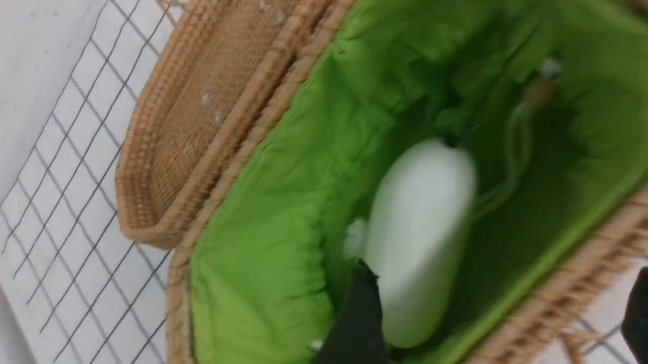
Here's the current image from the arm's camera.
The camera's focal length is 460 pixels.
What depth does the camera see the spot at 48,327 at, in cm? Roughly 52.4 centimetres.
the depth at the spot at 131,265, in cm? Roughly 45.2 centimetres.
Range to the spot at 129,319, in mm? Roughly 453 millimetres.
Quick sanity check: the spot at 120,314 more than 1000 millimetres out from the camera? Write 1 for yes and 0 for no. 0
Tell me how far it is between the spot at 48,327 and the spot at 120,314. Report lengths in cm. Roughly 13.2 centimetres.
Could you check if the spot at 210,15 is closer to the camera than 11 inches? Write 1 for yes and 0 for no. 0
